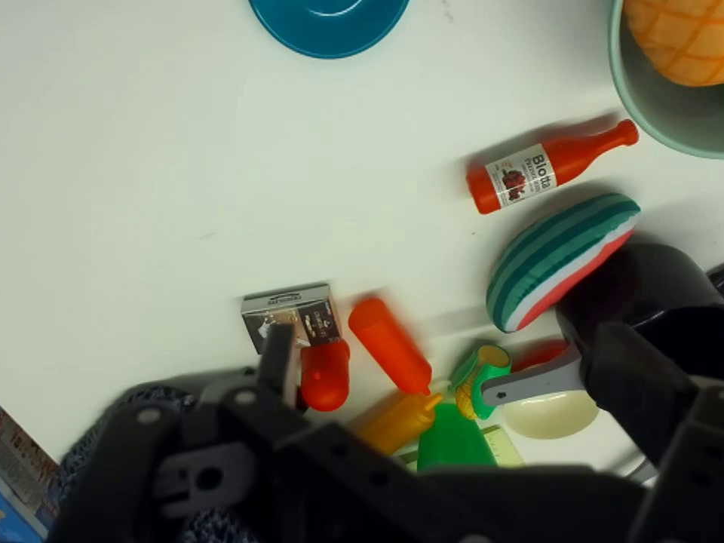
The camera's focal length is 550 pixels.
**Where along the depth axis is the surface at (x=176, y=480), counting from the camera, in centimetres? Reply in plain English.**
The surface at (x=176, y=480) lies at roughly 11.0 centimetres from the camera.

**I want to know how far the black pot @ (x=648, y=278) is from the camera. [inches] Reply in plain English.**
In camera coordinates, the black pot @ (x=648, y=278) has a depth of 15.5 inches.

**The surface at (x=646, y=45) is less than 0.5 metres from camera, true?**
Yep.

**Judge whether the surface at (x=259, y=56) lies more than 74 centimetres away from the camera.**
Nope.

